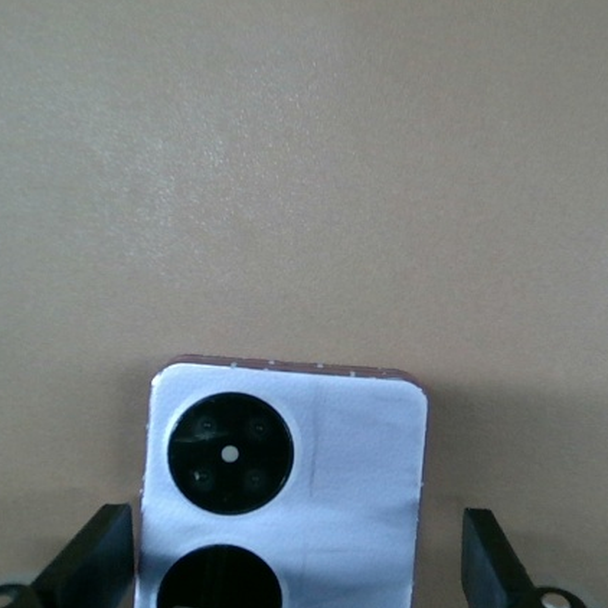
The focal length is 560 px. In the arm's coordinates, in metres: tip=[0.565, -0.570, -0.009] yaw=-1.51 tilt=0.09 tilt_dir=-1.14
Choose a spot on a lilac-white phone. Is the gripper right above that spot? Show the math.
Lilac-white phone: pixel (288, 510)
Going straight down, the gripper lands at: (299, 519)
Offset right in the image ≈ -0.002 m
Offset up in the image ≈ 0.014 m
Image right, in the arm's axes = (cos(yaw), sin(yaw)) = (cos(-1.51), sin(-1.51)) = (0.061, -0.998)
Image up, in the arm's axes = (-sin(yaw), cos(yaw)) = (0.998, 0.061)
Move = offset right × image right + offset up × image up = -0.002 × (0.061, -0.998) + 0.014 × (0.998, 0.061) = (0.014, 0.003) m
Target = tip + move = (0.565, -0.570) + (0.014, 0.003) = (0.579, -0.567) m
Distance to move = √(0.014² + 0.003²) = 0.014 m
Lined up (within 0.02 m)? 0.014 < 0.02, so yes
